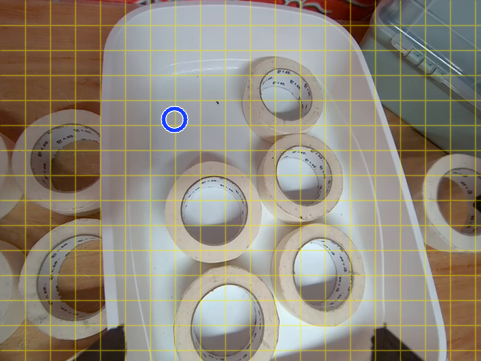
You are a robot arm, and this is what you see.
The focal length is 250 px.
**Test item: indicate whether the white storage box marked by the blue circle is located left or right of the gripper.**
To line up with the white storage box marked by the blue circle, the gripper must shift left.

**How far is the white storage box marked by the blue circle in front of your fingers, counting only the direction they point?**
The white storage box marked by the blue circle lies ahead of the gripper tips, along the gripper axis, by 11.9 inches.

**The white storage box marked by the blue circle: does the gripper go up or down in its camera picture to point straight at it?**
In the wrist camera frame, the gripper points at the white storage box marked by the blue circle by going up.

